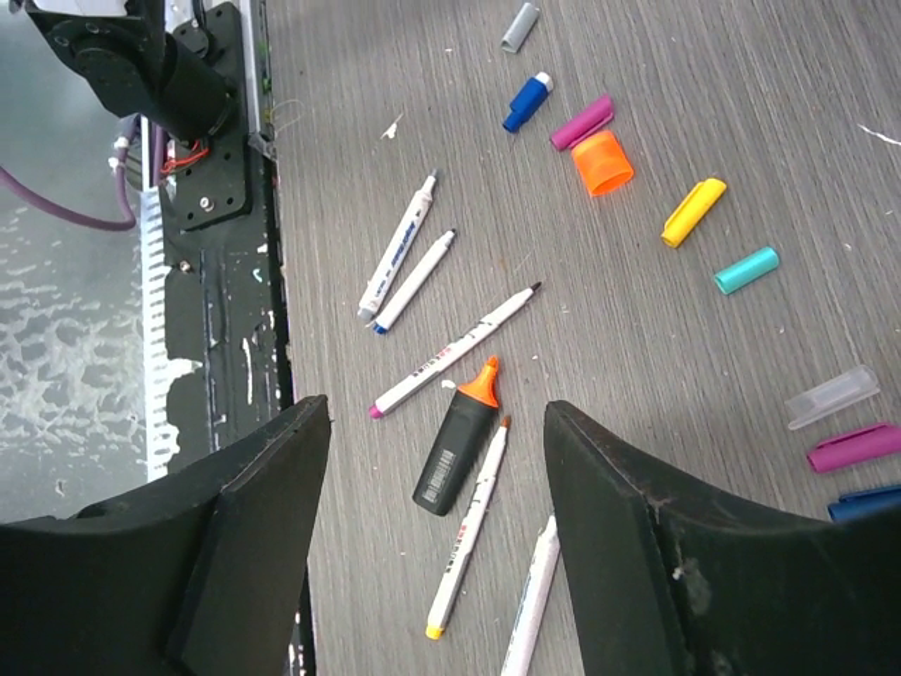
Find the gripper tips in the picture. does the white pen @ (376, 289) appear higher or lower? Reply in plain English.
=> The white pen @ (376, 289) is higher in the picture.
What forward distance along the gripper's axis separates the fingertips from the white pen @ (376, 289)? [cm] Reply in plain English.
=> Measured along the approach axis, the fingertips are short of the white pen @ (376, 289) by 18.4cm.
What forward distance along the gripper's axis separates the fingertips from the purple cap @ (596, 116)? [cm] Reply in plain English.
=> Measured along the approach axis, the fingertips are short of the purple cap @ (596, 116) by 23.9cm.
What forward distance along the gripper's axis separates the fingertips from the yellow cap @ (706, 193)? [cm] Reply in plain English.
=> Measured along the approach axis, the fingertips are short of the yellow cap @ (706, 193) by 17.6cm.
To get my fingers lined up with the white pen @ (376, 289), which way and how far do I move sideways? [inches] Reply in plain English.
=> The horizontal offset in the image from the tool tip to the white pen @ (376, 289) is 1.7in to the left.
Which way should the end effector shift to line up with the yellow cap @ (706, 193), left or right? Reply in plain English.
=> Horizontally, the yellow cap @ (706, 193) is offset from the gripper to the right.
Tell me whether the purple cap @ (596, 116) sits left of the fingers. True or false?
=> false
